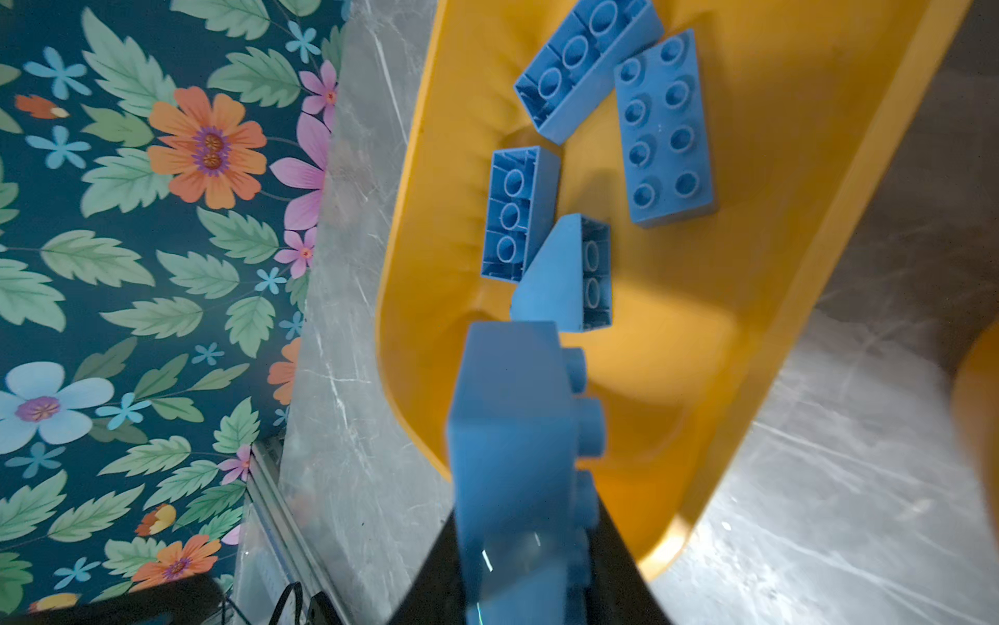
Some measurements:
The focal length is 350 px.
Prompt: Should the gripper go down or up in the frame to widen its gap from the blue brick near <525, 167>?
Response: down

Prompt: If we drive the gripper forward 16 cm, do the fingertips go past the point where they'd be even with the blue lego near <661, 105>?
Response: yes

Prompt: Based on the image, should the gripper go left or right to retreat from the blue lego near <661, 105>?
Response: left

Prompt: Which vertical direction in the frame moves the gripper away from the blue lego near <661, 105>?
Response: down

